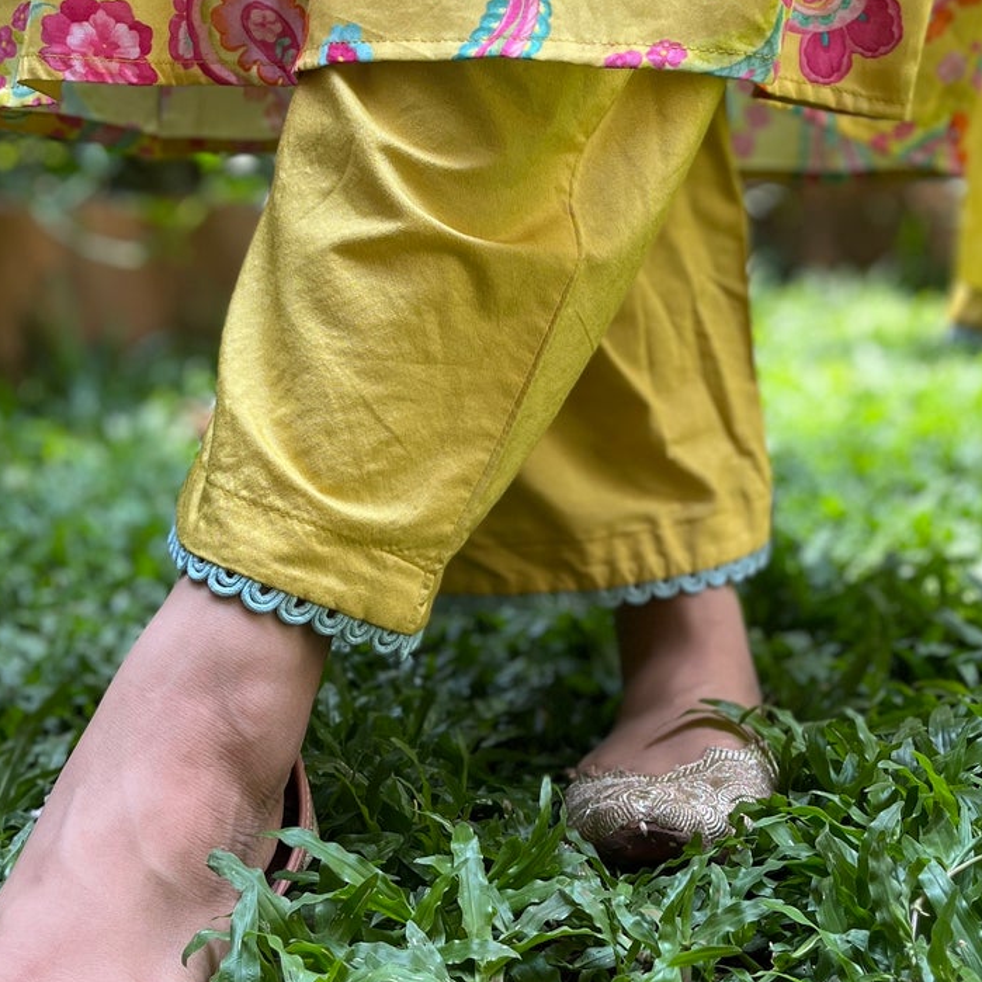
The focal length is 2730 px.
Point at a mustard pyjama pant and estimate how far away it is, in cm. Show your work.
Location: (485, 349)
Opposite edges: (263, 609), (717, 83)
Apparent size = √((717 - 263)² + (609 - 83)²) = 695 px
Actual size ≈ 25.2 cm
Distance from the camera = focal length · actual size / apparent size = 2730 · 25.2 / 695 = 99.0 cm
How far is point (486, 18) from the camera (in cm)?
97.4
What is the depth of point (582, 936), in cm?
101.9
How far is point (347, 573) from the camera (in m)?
0.970
